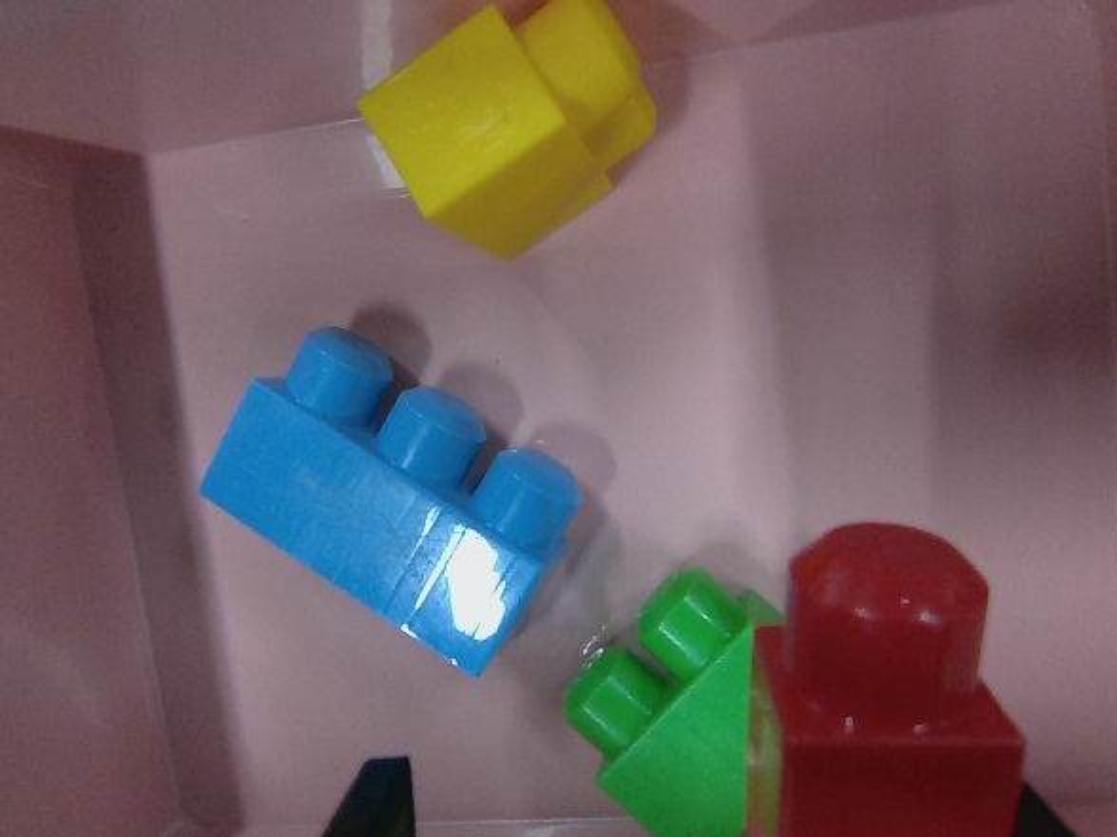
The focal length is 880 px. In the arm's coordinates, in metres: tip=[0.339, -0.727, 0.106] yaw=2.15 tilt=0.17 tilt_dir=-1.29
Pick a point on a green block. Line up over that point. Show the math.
Green block: at (663, 724)
Where the gripper would land: (703, 659)
Error right in the image ~ -0.011 m
Error up in the image ~ -0.019 m
Image right, in the arm's axes = (cos(yaw), sin(yaw)) = (cos(2.15), sin(2.15)) = (-0.547, 0.837)
Image up, in the arm's axes = (-sin(yaw), cos(yaw)) = (-0.837, -0.547)
Move = error right * image right + error up * image up = -0.011 * (-0.547, 0.837) + (-0.019) * (-0.837, -0.547) = (0.022, 0.001) m
Goal = tip + move = (0.339, -0.727) + (0.022, 0.001) = (0.361, -0.726) m
Length of the move = sqrt(0.022**2 + 0.001**2) = 0.022 m
Lined up to begin with (within 0.02 m)? 0.022 >= 0.02, so no
